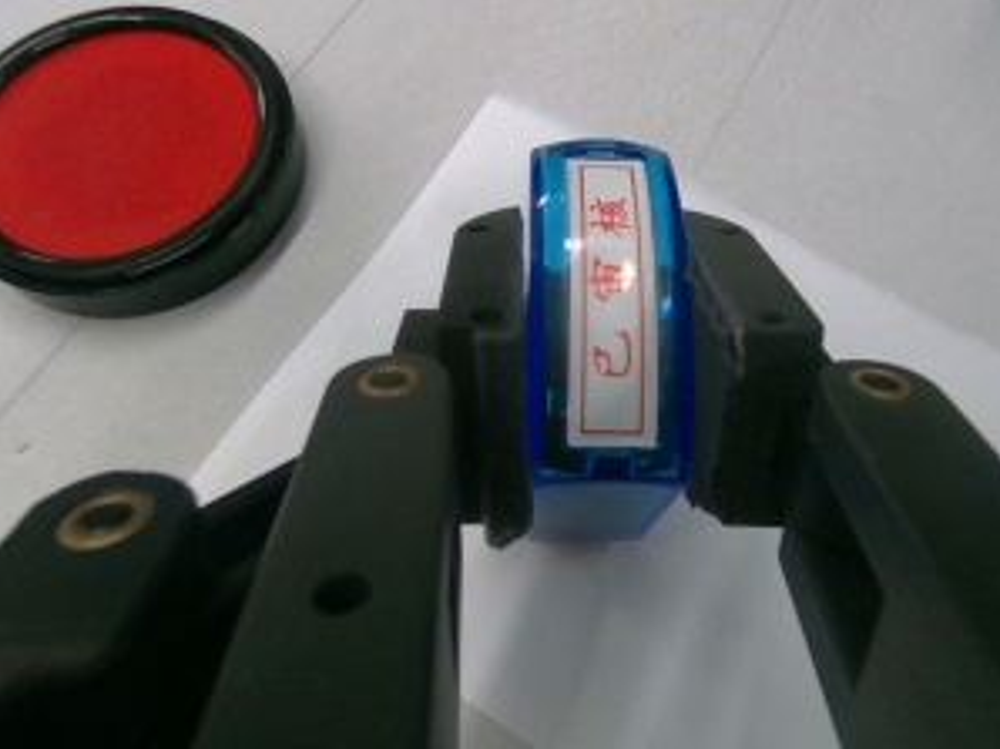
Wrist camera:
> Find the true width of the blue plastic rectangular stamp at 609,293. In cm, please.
1.9 centimetres.
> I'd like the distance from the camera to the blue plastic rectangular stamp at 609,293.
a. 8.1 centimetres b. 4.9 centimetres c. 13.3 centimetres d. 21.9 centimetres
a
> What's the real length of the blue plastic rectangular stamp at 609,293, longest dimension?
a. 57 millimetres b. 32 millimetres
a
